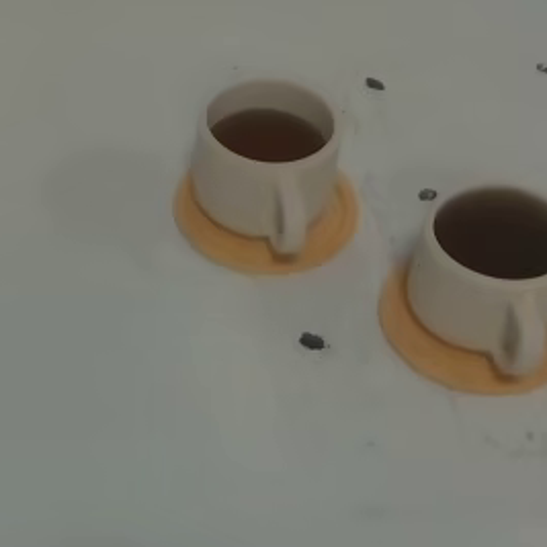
need width of the cups at (269, 154)
Tell me briefly. For the cups at (269, 154), the width is 5.9 cm.
